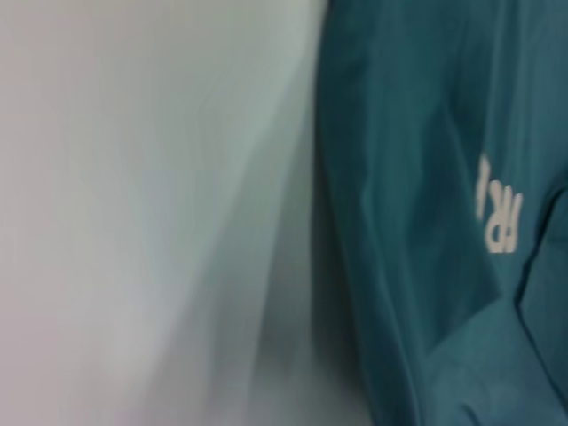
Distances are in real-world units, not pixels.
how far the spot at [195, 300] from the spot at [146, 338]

Close to 2.1 centimeters.

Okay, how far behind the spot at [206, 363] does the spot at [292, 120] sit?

2.8 centimeters, approximately.

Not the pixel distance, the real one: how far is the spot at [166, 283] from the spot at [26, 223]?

Straight line: 4.7 centimeters.

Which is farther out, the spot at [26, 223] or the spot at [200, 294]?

The spot at [200, 294], by depth.

